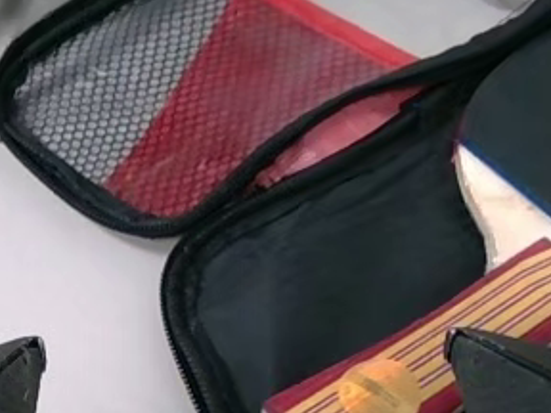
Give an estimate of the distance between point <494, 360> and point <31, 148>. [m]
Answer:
The direct distance between point <494, 360> and point <31, 148> works out to 0.209 m.
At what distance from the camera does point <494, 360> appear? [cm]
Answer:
The range from the camera to point <494, 360> is 9.8 cm.
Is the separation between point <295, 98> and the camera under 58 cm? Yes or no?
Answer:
Yes.
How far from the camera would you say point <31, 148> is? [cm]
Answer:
Along the camera's viewing axis, point <31, 148> is 26.8 cm out.
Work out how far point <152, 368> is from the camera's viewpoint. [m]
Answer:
From the lens, point <152, 368> is about 0.221 m away.
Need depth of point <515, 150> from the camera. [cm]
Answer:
Measured from the camera, point <515, 150> is 26.1 cm away.
